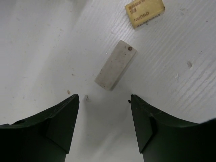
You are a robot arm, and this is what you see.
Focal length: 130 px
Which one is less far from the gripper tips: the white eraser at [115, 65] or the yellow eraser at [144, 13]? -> the white eraser
